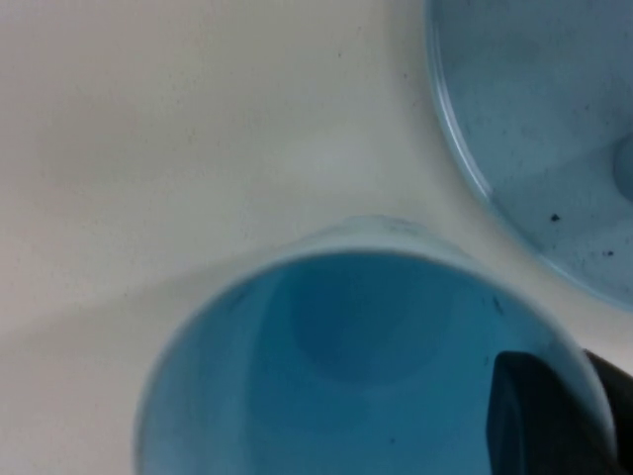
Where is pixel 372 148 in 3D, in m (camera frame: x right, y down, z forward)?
(0.021, -0.034, 0.207)

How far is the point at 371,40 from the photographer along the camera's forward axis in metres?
0.206

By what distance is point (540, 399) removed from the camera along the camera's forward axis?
91 mm

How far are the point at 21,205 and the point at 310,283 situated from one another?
0.335 feet

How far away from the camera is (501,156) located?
19.5 centimetres

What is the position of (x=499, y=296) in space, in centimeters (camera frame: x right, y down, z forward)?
(6.2, 1.7, 20.0)

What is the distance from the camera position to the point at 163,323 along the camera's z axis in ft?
0.682

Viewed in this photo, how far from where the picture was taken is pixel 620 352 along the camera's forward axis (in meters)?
0.210

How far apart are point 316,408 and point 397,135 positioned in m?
0.096

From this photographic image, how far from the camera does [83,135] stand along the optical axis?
20.6 cm

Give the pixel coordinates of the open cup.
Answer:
(336, 328)

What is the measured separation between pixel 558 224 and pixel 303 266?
0.084m

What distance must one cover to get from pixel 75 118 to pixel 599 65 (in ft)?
0.567

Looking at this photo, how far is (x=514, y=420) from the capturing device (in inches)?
3.74

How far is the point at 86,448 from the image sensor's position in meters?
0.208
